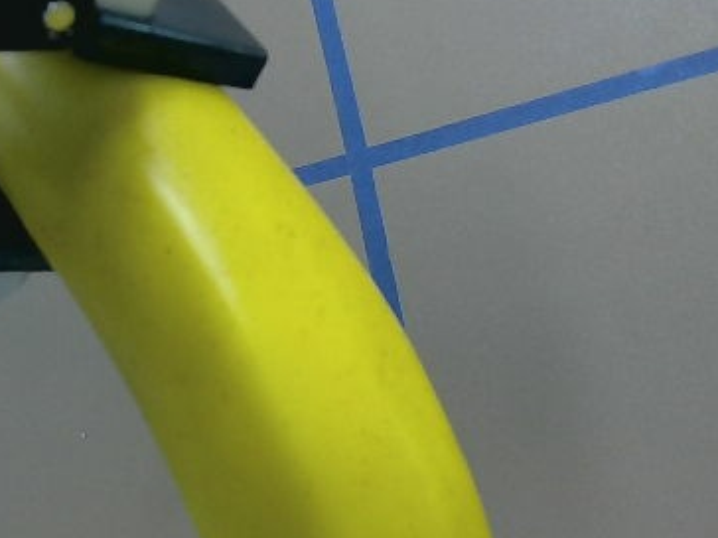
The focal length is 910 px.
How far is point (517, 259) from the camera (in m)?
0.385
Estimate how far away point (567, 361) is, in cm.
37.1
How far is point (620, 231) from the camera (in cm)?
37.4
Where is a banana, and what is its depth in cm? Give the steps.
Position in the image: (279, 381)
Edge pixels: (158, 443), (403, 334)
Size in pixels = sqrt((403 - 158)^2 + (443 - 334)^2) = 268 px
Actual size: about 4.1 cm
Depth = focal length * actual size / size in pixels = 910 * 4.1 / 268 = 13.9 cm
